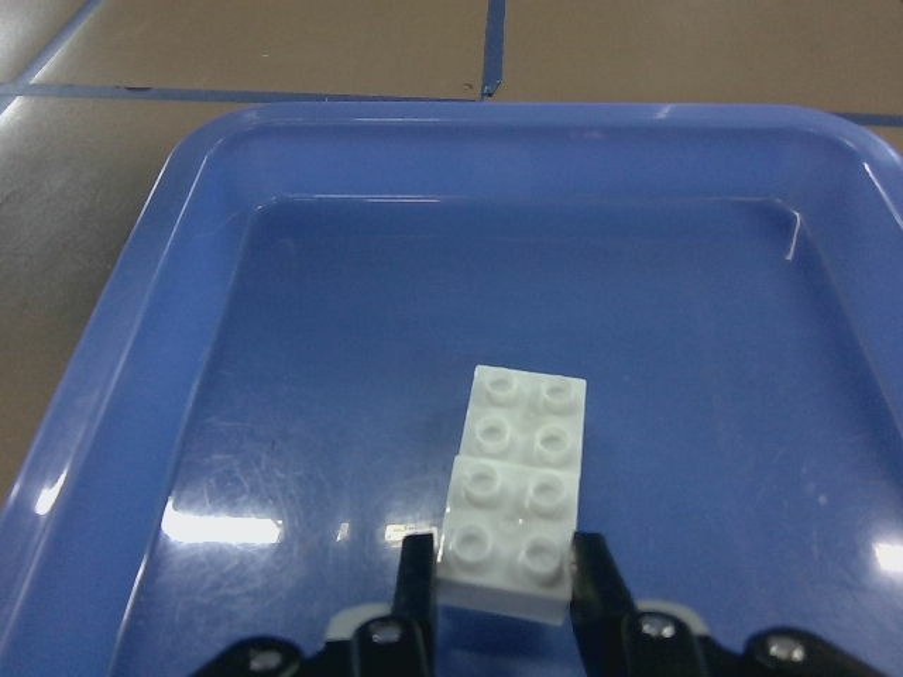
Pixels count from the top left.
Tell me the distance between the camera and the white blocks located at 517,478. The camera is 16.5 centimeters from the white blocks located at 517,478.
Would the white blocks located at 517,478 make it through a 5 centimeters-wide passage? yes
